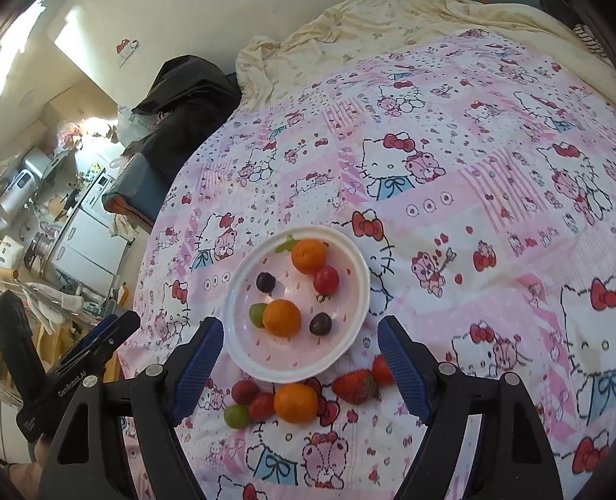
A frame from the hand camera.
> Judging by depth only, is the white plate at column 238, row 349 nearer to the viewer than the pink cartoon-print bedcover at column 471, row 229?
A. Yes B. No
B
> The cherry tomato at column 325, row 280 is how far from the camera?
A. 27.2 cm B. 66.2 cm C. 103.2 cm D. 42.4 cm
A
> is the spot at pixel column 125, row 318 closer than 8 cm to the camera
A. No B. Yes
A
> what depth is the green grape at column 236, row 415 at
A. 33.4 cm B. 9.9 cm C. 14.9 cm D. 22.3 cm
D
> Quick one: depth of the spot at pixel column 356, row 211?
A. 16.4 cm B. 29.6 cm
B
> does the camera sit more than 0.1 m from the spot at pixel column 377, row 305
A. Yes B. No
A
